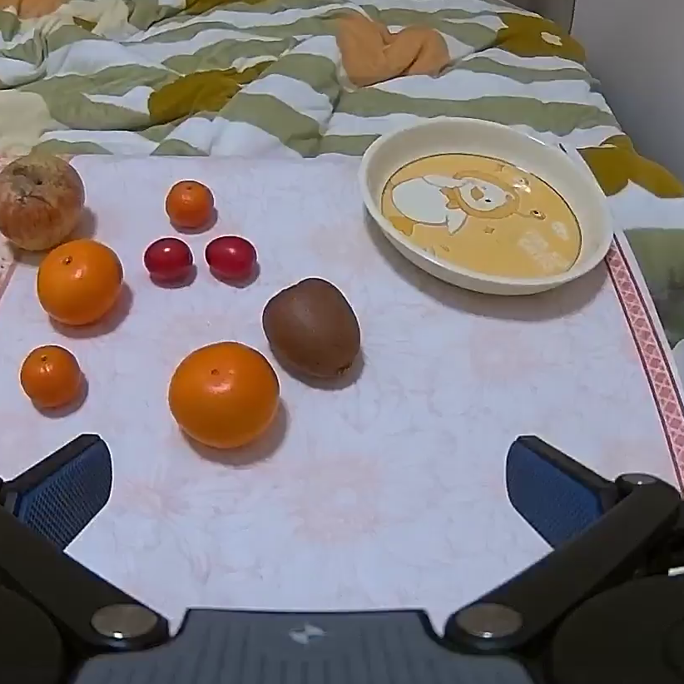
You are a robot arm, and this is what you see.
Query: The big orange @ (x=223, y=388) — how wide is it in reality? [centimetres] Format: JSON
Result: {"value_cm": 5.9}
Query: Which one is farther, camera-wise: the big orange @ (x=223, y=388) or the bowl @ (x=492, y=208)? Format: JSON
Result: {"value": "bowl"}
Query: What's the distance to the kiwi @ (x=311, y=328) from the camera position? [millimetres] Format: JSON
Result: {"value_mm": 360}
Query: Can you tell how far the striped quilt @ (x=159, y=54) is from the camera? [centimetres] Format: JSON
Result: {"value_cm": 104.5}
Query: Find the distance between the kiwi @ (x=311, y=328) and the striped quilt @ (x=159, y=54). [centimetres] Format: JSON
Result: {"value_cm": 86.1}
